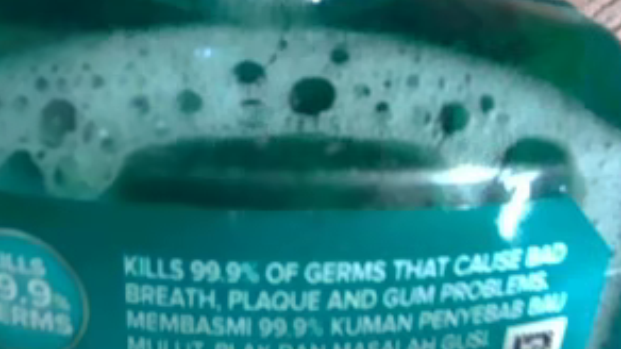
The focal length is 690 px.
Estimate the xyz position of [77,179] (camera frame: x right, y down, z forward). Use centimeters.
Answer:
(-1.8, 0.0, 5.2)

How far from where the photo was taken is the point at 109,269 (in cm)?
5.4

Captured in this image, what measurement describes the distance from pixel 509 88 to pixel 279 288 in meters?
0.025

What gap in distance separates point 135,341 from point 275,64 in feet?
0.082

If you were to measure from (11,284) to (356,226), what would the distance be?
28 mm

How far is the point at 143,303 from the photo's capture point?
0.179 ft

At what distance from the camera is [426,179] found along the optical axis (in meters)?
0.055

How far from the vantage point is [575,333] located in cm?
6.4

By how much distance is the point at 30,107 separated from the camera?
5.3cm

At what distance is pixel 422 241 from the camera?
0.182 ft

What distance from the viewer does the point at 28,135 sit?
0.053 m

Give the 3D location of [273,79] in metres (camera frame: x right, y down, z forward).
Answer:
(-0.003, -0.008, 0.054)

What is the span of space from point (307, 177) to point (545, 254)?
21 mm

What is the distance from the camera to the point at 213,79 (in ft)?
0.177

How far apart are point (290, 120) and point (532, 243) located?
0.073 feet

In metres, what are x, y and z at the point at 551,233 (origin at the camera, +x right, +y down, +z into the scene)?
(0.020, 0.005, 0.059)

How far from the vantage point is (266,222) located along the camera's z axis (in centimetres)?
5.3
